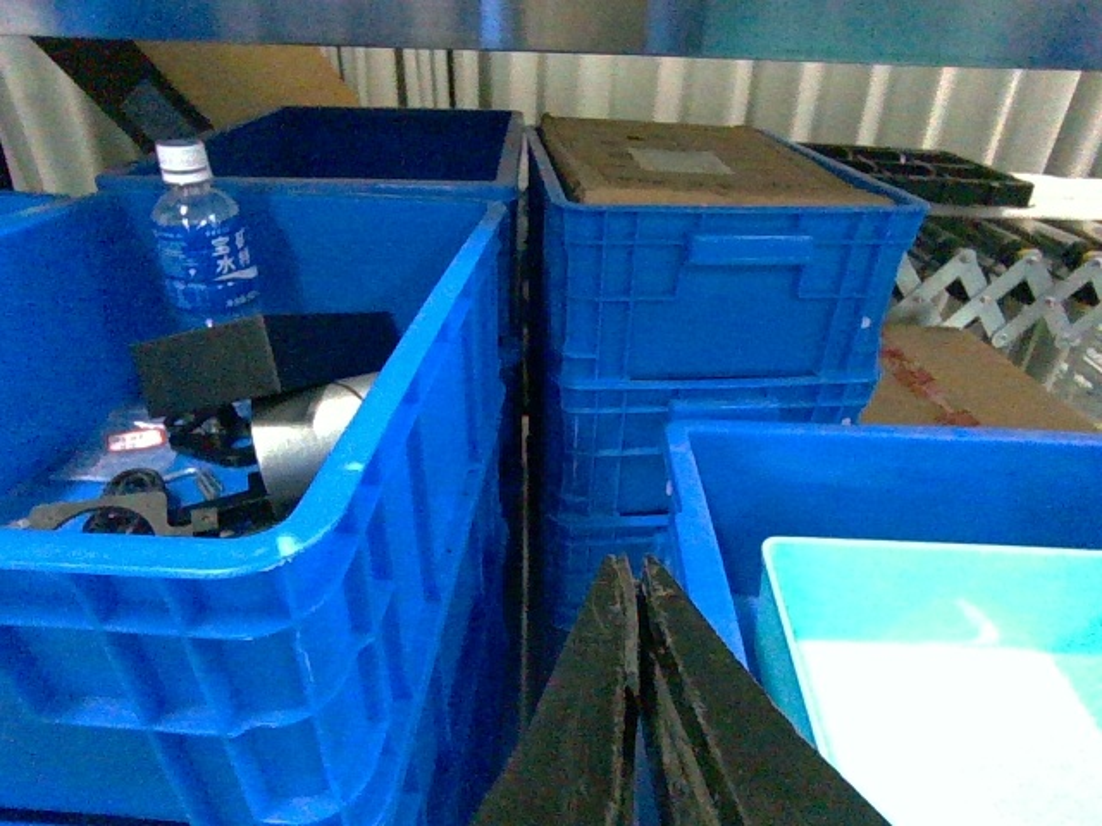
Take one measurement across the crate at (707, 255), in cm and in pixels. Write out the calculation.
Actual span ≈ 31.8 cm
Edges: (543, 255), (903, 255)
Apparent span = 903 - 543 = 360 px
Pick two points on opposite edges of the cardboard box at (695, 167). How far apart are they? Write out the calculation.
Actual span ≈ 28.7 cm
Edges: (553, 159), (835, 175)
Apparent span = sqrt((835 - 553)^2 + (175 - 159)^2) = 282 px
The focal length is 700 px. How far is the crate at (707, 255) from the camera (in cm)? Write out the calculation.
Depth = focal length * actual span / apparent span = 700 * 31.8 / 360 = 61.8 cm
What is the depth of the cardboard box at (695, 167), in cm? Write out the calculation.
Depth = focal length * actual span / apparent span = 700 * 28.7 / 282 = 71.2 cm
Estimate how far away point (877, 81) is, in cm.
150.0
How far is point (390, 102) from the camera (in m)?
1.412
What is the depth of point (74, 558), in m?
0.188
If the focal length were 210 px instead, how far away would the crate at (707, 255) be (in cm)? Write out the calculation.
Depth = focal length * actual span / apparent span = 210 * 31.8 / 360 = 18.6 cm
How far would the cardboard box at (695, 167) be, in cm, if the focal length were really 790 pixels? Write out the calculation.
Depth = focal length * actual span / apparent span = 790 * 28.7 / 282 = 80.4 cm
